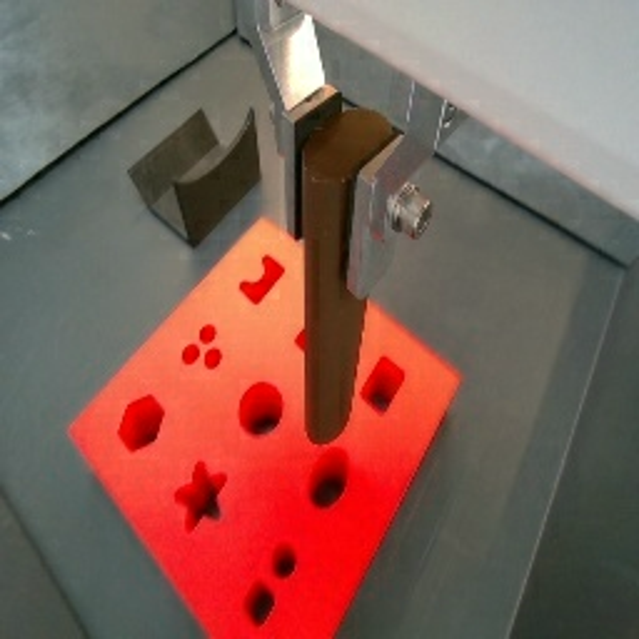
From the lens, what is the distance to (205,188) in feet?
1.43

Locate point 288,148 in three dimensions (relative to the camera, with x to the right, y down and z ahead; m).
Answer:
(-0.008, -0.043, 0.129)

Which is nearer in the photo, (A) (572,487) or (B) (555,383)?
(A) (572,487)

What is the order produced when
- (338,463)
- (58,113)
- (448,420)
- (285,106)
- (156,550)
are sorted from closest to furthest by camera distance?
(285,106) < (156,550) < (338,463) < (448,420) < (58,113)

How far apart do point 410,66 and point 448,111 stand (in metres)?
0.02

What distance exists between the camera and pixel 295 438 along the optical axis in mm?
306

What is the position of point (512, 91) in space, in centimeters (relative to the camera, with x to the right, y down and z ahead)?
(3.4, -3.0, 6.6)

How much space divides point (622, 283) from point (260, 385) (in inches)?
15.87

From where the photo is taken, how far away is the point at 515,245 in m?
0.46

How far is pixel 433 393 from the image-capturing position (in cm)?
32.0

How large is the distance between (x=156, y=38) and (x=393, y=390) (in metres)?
0.53

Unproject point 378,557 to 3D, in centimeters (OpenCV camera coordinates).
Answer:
(5.3, 14.2, 31.3)

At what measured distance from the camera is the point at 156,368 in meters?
0.33

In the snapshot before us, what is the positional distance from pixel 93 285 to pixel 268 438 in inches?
10.49

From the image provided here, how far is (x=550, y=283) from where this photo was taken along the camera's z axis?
43.1 cm

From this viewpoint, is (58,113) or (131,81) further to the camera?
(131,81)

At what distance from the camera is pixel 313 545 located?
0.27 metres

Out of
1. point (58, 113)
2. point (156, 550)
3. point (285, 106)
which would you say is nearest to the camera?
point (285, 106)

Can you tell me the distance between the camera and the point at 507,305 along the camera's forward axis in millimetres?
418

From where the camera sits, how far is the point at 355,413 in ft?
1.03

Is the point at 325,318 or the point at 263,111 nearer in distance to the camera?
the point at 325,318

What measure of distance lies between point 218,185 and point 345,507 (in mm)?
305
